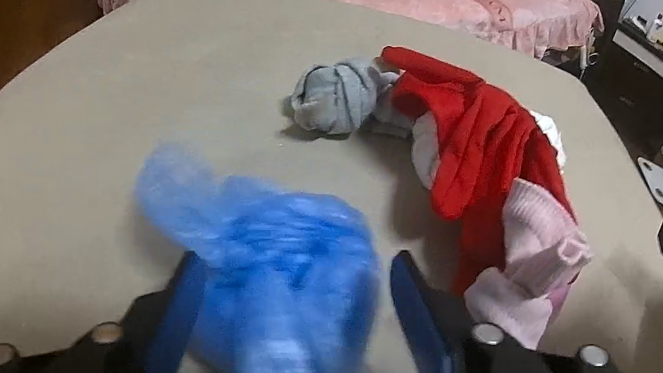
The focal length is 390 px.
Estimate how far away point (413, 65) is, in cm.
20.2
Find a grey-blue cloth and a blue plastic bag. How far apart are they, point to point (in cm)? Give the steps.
Grey-blue cloth: at (334, 97), depth ≈ 22.2 cm
Blue plastic bag: at (286, 316), depth ≈ 11.1 cm
Offset across the image ≈ 8.9 cm
Depth offset = 22.2 − 11.1 = 11.1 cm
Straight-line distance = √(offset across the image² + depth offset²) = √(8.9² + 11.1²) = 14.2 cm
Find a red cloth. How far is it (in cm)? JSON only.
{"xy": [492, 143], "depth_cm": 16.8}
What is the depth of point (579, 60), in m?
1.303
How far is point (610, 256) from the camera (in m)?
0.189
